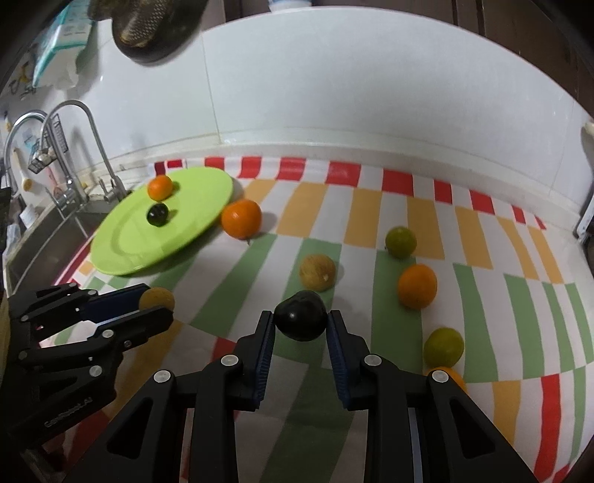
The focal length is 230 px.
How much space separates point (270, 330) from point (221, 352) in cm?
6.7

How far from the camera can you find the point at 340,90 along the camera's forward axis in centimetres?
23.4

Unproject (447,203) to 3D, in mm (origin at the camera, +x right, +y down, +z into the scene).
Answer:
(192, -67, 248)

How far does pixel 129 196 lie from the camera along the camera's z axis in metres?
0.290

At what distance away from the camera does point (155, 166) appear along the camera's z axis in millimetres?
363

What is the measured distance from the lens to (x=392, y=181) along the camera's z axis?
0.896 feet

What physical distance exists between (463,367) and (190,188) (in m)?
0.376

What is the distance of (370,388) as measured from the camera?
0.220 feet

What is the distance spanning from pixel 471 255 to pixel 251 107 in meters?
0.339

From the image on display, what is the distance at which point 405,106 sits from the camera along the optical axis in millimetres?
224

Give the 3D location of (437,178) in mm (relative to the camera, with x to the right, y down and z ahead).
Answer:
(191, -106, 264)

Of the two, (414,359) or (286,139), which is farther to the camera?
(286,139)

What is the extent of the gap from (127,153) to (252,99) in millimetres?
351

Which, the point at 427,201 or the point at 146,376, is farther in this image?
the point at 427,201

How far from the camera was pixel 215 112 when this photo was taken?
29.0cm

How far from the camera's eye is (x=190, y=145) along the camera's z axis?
0.337 metres

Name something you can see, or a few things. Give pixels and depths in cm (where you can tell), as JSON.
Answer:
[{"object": "orange fruit", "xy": [456, 376]}, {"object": "pan", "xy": [148, 33]}, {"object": "yellowish fruit", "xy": [158, 295], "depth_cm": 13.3}]

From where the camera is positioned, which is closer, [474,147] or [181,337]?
[181,337]
